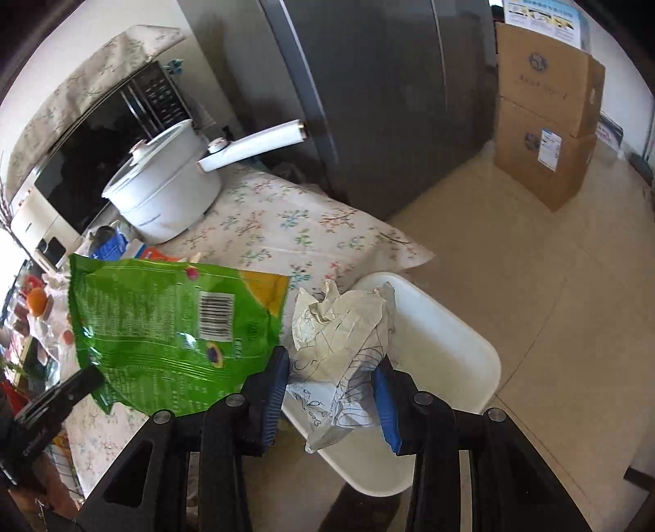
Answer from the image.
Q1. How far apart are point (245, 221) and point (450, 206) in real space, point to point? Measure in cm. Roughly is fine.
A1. About 61 cm.

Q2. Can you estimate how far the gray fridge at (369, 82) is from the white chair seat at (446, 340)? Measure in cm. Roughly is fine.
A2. About 48 cm.

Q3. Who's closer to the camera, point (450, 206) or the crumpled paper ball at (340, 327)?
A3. The crumpled paper ball at (340, 327).

